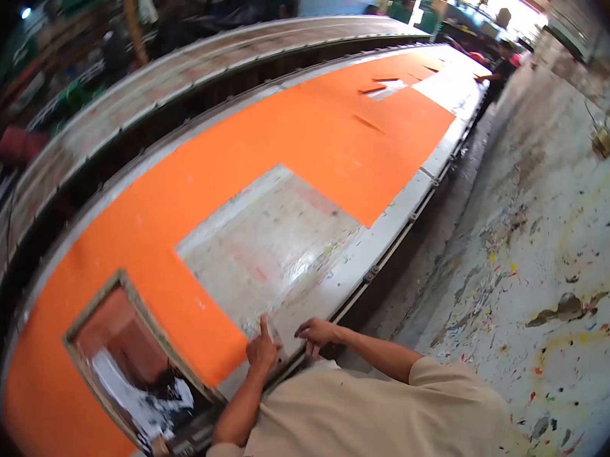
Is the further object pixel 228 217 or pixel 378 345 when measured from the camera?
pixel 228 217

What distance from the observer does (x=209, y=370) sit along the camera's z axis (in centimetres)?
58.5

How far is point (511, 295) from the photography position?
1.773 ft

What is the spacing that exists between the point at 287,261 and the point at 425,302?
98.9 centimetres

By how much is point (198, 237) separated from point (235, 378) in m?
0.509

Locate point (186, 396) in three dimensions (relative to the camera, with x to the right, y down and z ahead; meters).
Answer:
(-0.370, 0.514, 0.517)

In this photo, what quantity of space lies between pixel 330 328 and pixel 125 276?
651 mm

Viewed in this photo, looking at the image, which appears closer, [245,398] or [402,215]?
[245,398]

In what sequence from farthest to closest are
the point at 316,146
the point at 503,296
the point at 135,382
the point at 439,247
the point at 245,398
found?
the point at 439,247, the point at 316,146, the point at 503,296, the point at 135,382, the point at 245,398

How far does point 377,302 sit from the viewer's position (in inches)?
61.38

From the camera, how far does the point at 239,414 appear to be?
1.197ft

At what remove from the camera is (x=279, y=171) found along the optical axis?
3.188 feet

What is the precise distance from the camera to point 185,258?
0.768m

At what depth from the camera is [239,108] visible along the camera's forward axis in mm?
1068

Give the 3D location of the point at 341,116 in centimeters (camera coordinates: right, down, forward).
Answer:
(17.5, -54.3, 102.8)

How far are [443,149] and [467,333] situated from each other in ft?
3.306

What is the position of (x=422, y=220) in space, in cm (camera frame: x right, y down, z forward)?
(107.2, -7.6, 196.2)

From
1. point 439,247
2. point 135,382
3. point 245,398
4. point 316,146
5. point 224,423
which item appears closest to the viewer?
point 224,423

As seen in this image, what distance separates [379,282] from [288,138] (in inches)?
49.29

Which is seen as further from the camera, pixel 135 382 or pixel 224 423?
pixel 135 382

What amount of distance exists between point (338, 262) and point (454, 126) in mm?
1289

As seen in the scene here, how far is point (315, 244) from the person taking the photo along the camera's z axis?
0.825 metres

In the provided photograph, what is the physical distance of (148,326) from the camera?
0.553 m
